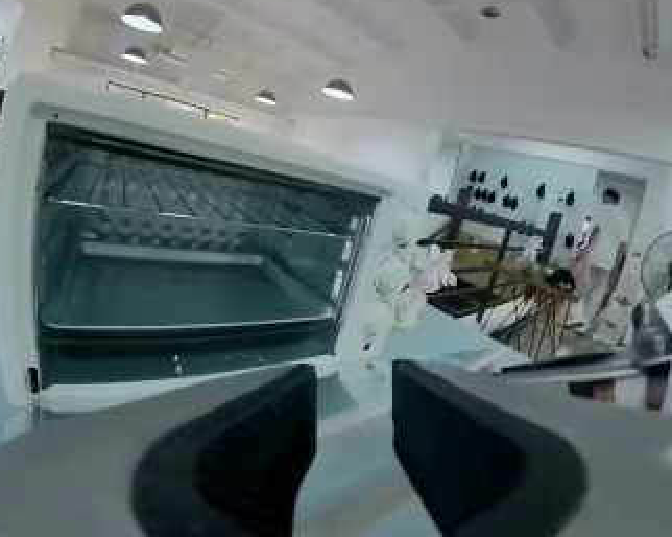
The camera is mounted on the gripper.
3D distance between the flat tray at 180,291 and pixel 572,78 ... 4.9 metres
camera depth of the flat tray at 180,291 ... 0.4 metres
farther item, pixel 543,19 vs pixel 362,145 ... pixel 362,145
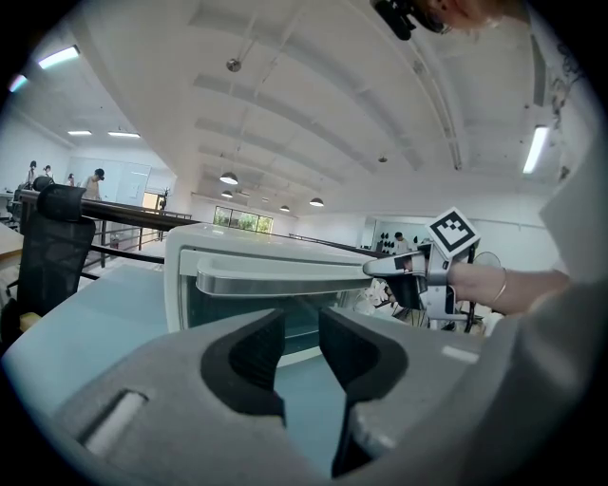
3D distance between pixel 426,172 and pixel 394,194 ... 1.2 metres
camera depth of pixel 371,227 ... 5.8 metres
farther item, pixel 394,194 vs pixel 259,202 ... pixel 259,202
